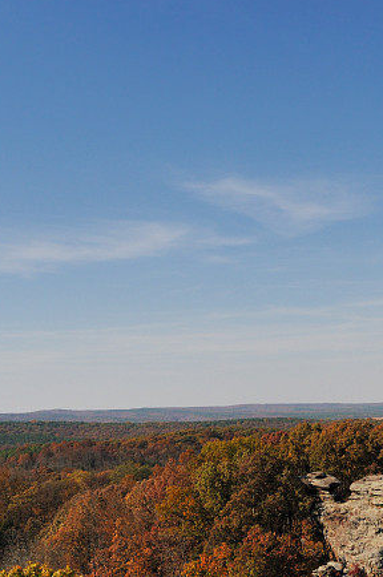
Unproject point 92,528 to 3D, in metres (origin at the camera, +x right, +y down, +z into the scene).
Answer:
(-7.95, 19.71, 53.88)

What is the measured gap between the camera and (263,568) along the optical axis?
40838 mm

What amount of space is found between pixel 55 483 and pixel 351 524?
46.4m

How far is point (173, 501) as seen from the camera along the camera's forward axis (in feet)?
159

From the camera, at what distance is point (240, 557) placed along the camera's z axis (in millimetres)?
41895

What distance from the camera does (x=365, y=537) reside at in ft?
136

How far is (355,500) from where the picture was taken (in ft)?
146

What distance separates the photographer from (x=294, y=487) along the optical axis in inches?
1825

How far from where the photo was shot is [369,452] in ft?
191

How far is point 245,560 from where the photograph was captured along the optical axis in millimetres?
41553

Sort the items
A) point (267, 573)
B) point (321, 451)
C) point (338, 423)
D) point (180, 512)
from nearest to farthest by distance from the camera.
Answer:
point (267, 573), point (180, 512), point (321, 451), point (338, 423)

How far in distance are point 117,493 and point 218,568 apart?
21.3 m

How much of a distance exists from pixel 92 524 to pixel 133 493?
13.7 ft

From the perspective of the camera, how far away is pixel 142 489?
56381 millimetres

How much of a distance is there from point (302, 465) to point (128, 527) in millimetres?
15689

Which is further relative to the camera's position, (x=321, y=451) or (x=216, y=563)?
(x=321, y=451)

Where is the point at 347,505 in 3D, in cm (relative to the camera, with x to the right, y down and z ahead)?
(1114, 1534, 4428)

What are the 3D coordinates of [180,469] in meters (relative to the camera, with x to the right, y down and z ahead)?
(-0.86, 17.11, 60.52)

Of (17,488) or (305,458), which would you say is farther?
(17,488)

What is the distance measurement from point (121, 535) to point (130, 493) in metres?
7.16

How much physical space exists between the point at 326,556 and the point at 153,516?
14.4 metres

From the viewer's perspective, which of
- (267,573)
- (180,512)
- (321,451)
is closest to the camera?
(267,573)

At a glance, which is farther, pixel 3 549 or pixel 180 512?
pixel 3 549
